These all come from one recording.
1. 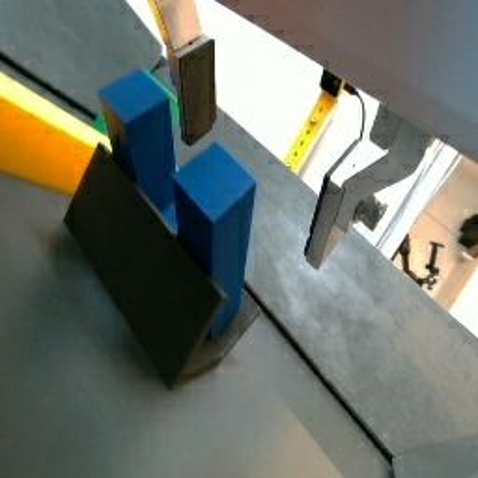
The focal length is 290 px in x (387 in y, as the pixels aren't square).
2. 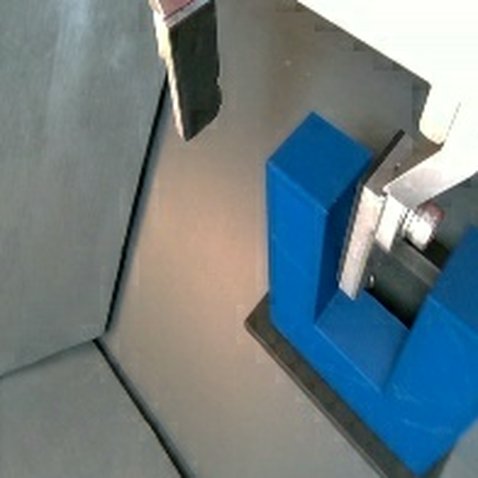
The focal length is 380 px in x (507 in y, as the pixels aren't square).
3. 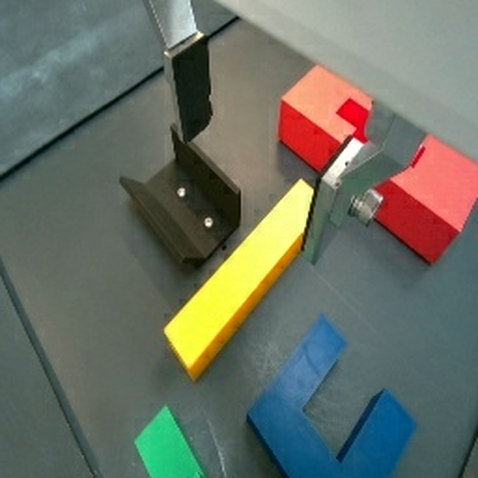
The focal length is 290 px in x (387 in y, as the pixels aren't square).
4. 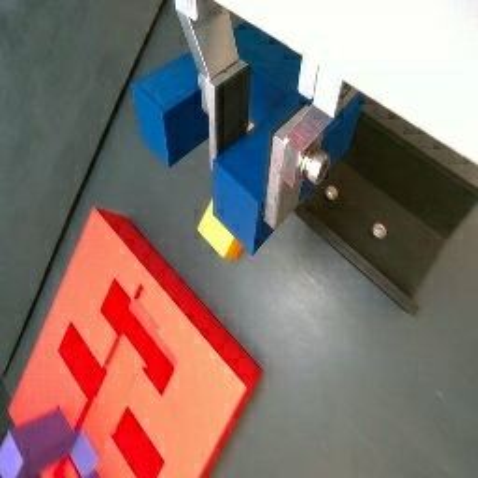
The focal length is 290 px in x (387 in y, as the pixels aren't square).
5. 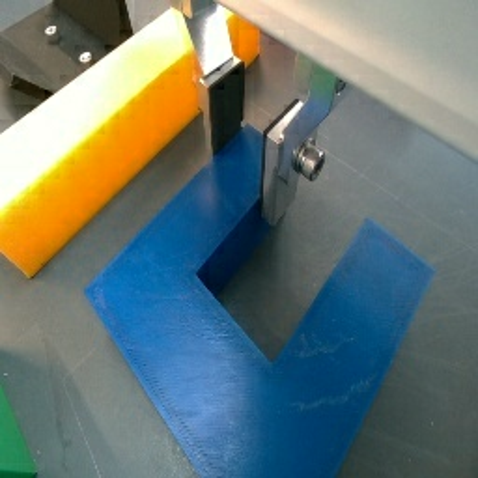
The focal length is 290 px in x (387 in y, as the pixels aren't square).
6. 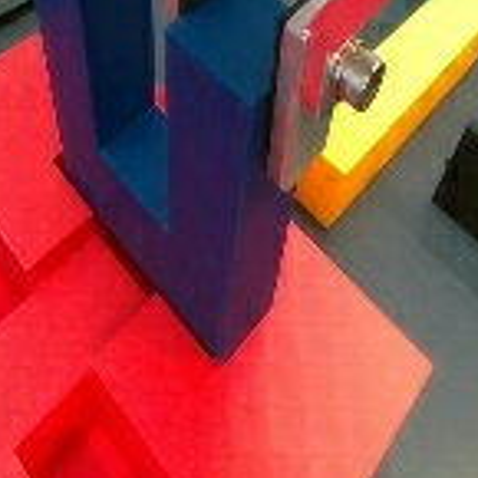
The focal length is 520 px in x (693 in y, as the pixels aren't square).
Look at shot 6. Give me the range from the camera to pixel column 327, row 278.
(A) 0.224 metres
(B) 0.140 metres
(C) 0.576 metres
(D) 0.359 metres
(A) 0.224 metres
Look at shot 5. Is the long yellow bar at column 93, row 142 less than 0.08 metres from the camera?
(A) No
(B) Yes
(A) No
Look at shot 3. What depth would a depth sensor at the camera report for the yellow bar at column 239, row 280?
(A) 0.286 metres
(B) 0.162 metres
(A) 0.286 metres
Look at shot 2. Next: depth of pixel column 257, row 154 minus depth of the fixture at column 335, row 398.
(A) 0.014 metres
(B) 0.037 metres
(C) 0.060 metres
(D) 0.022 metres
(C) 0.060 metres
